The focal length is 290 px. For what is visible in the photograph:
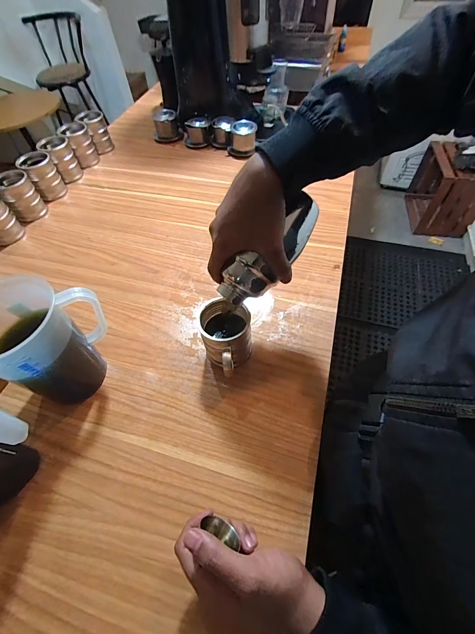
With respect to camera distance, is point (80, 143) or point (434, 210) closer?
point (80, 143)

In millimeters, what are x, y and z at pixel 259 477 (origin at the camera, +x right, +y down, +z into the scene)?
(28, 202, 362)

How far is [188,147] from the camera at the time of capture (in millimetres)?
854

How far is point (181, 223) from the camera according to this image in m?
0.66

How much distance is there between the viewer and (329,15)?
48.01 inches

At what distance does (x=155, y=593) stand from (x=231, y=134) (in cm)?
92.9

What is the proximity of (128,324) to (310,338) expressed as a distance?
31.6 centimetres

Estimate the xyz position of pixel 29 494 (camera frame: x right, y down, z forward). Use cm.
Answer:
(-26.7, 22.7, 36.7)

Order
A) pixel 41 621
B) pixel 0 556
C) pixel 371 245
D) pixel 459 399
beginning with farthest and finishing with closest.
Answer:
pixel 371 245
pixel 0 556
pixel 41 621
pixel 459 399

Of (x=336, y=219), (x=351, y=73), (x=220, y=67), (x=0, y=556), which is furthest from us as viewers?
(x=220, y=67)

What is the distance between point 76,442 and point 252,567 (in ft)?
0.96

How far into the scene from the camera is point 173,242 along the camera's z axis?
0.62m

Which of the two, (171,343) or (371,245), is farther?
(371,245)

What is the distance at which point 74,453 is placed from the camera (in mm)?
391

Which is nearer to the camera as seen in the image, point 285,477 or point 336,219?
point 285,477

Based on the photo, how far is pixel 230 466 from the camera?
0.37 metres

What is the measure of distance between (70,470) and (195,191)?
2.091 feet

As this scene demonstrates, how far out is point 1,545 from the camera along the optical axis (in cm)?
34.0

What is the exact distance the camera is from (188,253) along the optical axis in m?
0.60

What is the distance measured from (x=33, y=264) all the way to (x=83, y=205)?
21.1 cm

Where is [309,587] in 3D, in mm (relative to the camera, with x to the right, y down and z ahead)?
(61, 229, 243)

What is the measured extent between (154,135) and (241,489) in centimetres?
97.7

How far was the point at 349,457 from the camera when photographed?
12.00 inches
